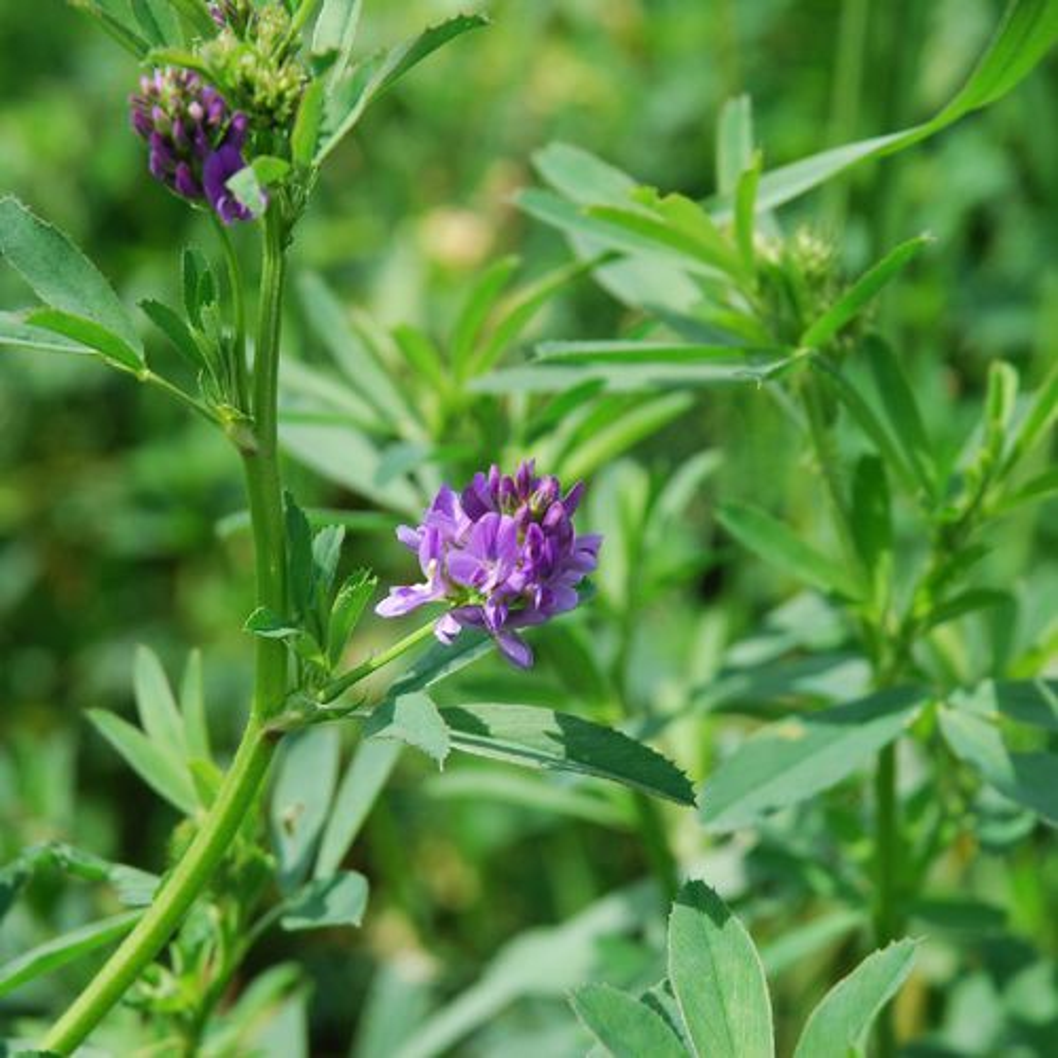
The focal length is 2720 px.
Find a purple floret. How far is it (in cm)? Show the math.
Location: (498, 557)
Endpoints: (384, 616), (582, 491)
Apparent span = √((582 − 384)² + (616 − 491)²) = 234 px
True span ≈ 2.6 cm
Distance from the camera = focal length × true span / apparent span = 2720 × 2.6 / 234 = 30.2 cm
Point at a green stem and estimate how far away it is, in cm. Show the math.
Location: (259, 716)
Endpoints: (68, 1052), (278, 221)
Apparent span = √((278 − 68)² + (1052 − 221)²) = 857 px
True span ≈ 9.6 cm
Distance from the camera = focal length × true span / apparent span = 2720 × 9.6 / 857 = 30.5 cm
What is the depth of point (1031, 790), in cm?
34.6
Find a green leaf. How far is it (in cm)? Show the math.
Location: (563, 748)
Endpoints: (441, 714), (686, 779)
Apparent span = √((686 − 441)² + (779 − 714)²) = 253 px
True span ≈ 2.8 cm
Distance from the camera = focal length × true span / apparent span = 2720 × 2.8 / 253 = 30.1 cm
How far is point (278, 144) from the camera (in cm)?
29.9
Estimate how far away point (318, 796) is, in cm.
36.7
